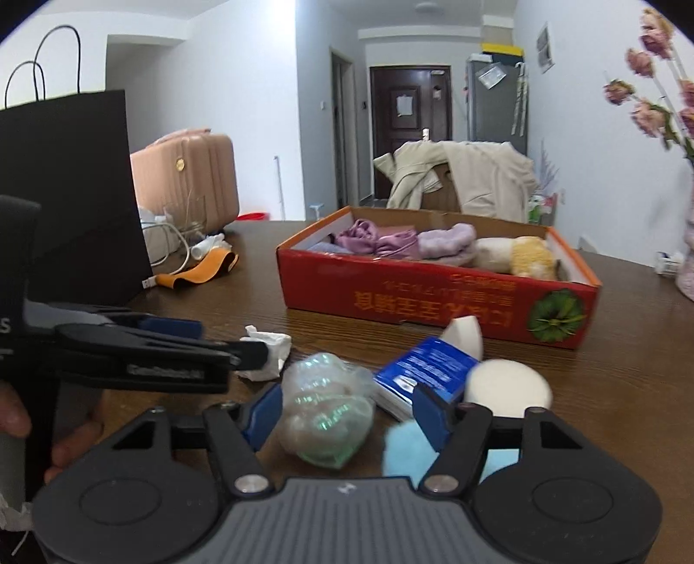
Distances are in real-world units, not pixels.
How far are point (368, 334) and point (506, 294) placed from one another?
13.3 cm

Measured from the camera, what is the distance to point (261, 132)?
100.00 inches

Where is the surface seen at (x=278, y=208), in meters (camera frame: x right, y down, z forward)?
(-0.660, -0.997, 2.887)

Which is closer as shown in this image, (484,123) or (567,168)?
(567,168)

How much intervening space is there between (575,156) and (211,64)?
3230 mm

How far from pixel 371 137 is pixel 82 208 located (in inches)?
184.07

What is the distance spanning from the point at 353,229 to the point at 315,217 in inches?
106.89

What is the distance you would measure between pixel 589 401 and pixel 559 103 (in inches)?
78.16

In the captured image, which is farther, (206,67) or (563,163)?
(206,67)

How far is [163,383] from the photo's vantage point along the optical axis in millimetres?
133

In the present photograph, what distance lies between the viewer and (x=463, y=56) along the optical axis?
3127 mm

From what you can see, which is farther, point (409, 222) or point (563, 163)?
point (563, 163)

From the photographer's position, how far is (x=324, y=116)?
2852 millimetres

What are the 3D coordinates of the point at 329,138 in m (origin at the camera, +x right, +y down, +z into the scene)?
(-0.205, -1.869, 3.074)

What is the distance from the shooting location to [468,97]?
2.25 meters

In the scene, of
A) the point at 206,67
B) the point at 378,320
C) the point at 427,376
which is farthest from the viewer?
the point at 206,67

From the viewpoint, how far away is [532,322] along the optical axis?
259 mm

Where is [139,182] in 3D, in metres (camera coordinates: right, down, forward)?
(-0.474, -0.297, 0.573)

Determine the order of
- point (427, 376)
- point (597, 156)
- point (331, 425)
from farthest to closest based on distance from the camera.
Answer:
point (597, 156)
point (427, 376)
point (331, 425)

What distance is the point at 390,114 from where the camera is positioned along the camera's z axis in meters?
3.97

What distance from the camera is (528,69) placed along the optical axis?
71.85 inches

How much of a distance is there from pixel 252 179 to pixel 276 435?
10.078 feet

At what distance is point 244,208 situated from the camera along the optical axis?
3002 millimetres
